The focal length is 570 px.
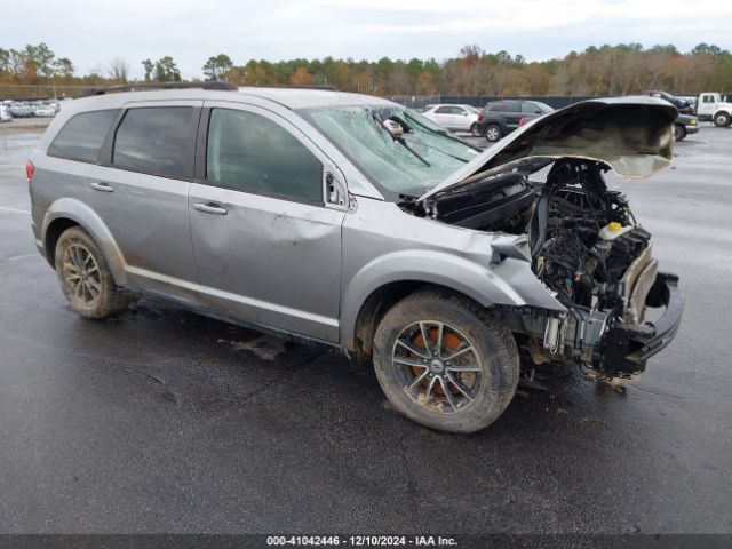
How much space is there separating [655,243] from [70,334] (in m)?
6.89

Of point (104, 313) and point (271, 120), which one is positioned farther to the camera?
point (104, 313)

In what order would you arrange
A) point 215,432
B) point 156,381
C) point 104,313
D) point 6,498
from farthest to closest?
1. point 104,313
2. point 156,381
3. point 215,432
4. point 6,498

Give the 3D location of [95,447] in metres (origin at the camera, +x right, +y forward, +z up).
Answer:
(-1.51, 3.20, -0.96)

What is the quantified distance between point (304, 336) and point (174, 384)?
3.25ft

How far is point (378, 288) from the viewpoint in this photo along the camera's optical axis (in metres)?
3.29

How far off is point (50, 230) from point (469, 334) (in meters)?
3.83

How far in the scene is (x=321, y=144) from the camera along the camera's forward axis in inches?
136

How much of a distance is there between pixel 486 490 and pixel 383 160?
2.06 m

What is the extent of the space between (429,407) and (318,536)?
3.47 feet

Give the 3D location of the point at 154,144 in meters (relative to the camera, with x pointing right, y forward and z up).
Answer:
(-1.54, 4.20, 0.95)

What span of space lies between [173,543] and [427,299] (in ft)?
5.65

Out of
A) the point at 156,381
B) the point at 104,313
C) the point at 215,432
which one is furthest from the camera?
the point at 104,313

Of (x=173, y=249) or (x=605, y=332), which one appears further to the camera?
(x=173, y=249)

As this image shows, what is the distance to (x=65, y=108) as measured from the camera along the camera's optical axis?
4930 mm

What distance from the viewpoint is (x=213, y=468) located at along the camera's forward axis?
9.91ft

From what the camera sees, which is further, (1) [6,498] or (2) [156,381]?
(2) [156,381]

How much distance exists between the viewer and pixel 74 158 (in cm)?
470

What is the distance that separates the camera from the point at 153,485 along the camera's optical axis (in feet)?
9.48

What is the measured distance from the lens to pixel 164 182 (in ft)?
13.3

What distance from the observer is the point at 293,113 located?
11.8ft

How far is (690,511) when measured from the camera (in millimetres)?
2672

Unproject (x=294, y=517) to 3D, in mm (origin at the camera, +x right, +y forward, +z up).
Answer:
(-332, 2666, -1127)
